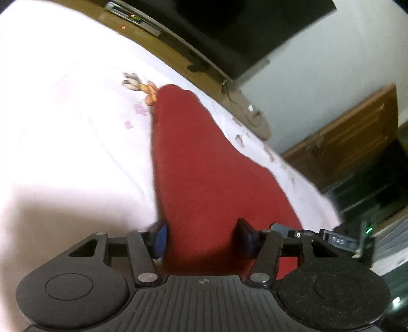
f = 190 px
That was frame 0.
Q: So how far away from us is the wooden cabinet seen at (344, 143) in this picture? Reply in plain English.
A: That's 1387 mm.
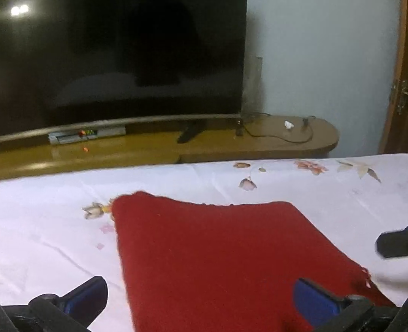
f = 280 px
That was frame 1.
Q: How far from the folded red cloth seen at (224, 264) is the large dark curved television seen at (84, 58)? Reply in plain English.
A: ~785 mm
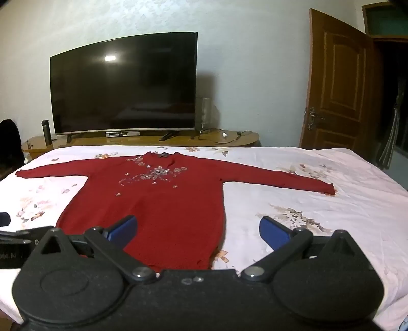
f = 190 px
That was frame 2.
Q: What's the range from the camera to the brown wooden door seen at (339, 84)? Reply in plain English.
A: 1178 mm.
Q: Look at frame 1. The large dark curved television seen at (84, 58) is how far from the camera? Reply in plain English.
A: Around 790 mm.
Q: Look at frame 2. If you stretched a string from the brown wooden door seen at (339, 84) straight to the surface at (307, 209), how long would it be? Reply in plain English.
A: I'd say 1480 mm.
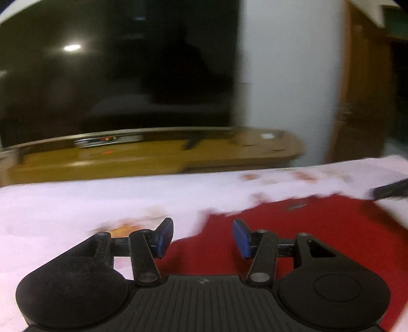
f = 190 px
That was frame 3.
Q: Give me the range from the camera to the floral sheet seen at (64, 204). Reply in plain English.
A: Maybe 245 mm.
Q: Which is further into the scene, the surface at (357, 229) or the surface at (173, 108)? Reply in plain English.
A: It's the surface at (173, 108).
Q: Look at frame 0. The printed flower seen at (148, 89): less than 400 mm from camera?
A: Yes
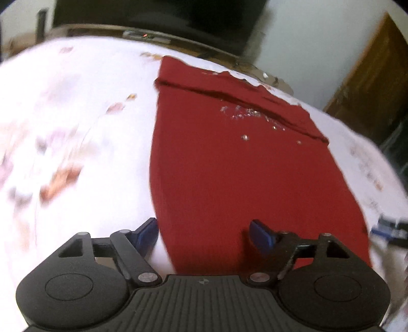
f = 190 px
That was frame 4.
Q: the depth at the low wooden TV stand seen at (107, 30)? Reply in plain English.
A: The low wooden TV stand seen at (107, 30) sits about 725 mm away.
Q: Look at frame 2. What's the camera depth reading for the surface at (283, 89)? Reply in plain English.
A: Its depth is about 1408 mm.
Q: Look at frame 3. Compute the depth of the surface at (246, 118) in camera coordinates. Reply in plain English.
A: Close to 1101 mm.
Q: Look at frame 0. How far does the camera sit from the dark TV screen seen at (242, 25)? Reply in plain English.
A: The dark TV screen seen at (242, 25) sits about 569 mm away.
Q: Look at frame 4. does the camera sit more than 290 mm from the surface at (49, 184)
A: No
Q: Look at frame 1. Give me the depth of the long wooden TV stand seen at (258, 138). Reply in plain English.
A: Its depth is about 969 mm.
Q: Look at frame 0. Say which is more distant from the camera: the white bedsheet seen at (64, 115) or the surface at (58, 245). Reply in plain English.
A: The white bedsheet seen at (64, 115) is more distant.
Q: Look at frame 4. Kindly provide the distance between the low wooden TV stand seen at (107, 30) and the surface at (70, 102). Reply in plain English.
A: 955 mm or so.
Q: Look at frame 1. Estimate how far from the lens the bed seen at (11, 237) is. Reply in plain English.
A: Looks like 308 mm.
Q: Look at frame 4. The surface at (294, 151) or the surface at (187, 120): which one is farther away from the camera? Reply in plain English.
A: The surface at (294, 151).
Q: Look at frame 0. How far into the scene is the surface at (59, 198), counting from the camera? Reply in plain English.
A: Maybe 91 mm.
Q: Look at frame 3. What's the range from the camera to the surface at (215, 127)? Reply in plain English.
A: Approximately 802 mm.
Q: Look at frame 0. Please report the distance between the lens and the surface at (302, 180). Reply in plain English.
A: 759 mm.
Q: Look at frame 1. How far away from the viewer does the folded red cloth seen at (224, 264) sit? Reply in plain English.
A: Looks like 277 mm.
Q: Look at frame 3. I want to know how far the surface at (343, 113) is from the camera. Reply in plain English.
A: I'd say 1080 mm.
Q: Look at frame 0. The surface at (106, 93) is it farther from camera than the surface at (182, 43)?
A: No
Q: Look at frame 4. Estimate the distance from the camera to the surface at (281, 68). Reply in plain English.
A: Around 1204 mm.
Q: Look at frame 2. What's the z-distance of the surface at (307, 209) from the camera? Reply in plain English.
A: Somewhere near 463 mm.
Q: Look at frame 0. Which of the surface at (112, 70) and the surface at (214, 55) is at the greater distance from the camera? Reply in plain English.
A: I think the surface at (214, 55).
